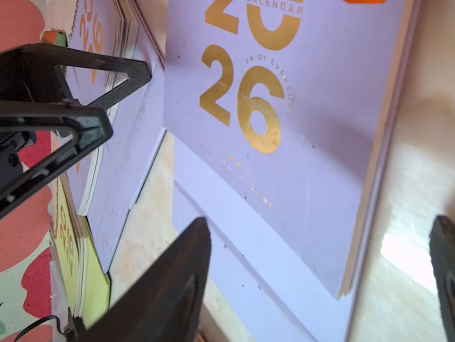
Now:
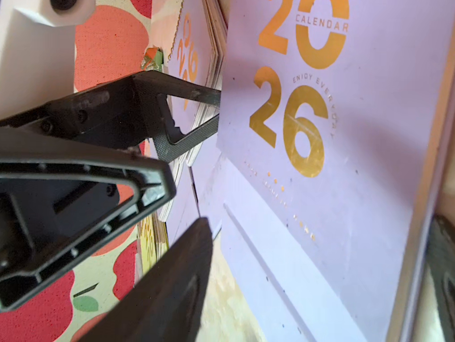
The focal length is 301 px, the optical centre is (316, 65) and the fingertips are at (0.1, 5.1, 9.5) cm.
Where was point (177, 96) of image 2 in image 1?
[78, 66]
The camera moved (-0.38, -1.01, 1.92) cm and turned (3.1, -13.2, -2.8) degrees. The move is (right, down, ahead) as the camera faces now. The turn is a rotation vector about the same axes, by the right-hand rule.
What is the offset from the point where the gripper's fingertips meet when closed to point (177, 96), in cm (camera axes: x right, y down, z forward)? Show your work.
In image 1: (78, 66)
Lens distortion: small, but non-square pixels can throw off triangulation
Depth by eye: about 19.0 cm
Right of the camera: about -8.8 cm
Down from the camera: about 1.8 cm
Offset = (right, down, depth) - fingertips = (-8.8, 1.8, 19.0) - (0.1, 5.1, 9.5) = (-8.9, -3.3, 9.5) cm
Between the fingers? no
